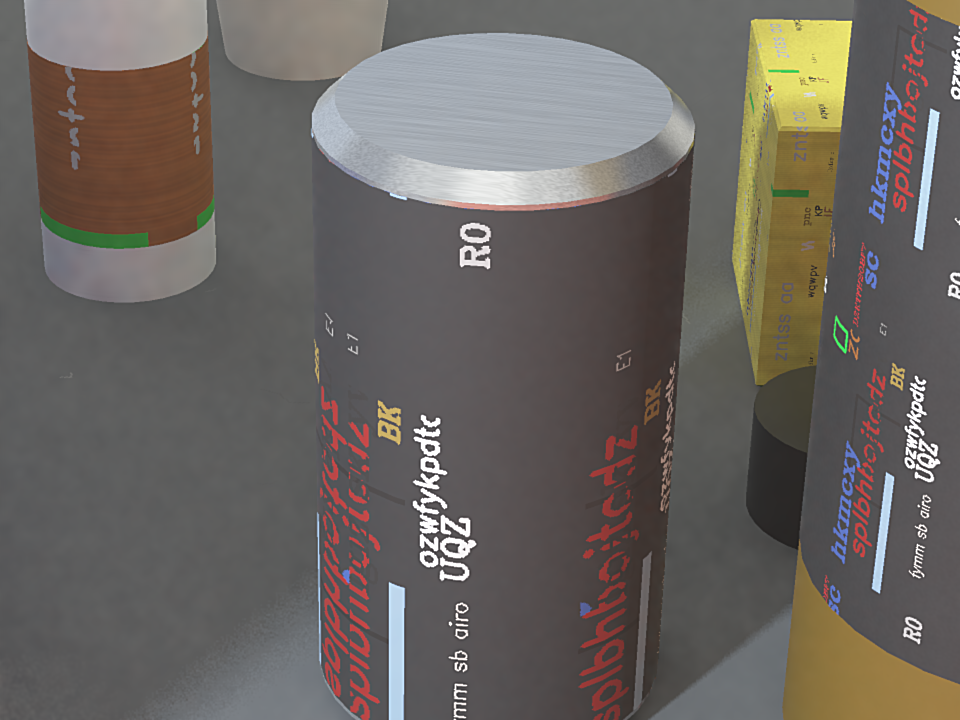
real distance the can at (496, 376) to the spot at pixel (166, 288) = 0.216 m
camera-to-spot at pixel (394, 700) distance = 0.452 m
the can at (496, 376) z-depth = 0.412 m
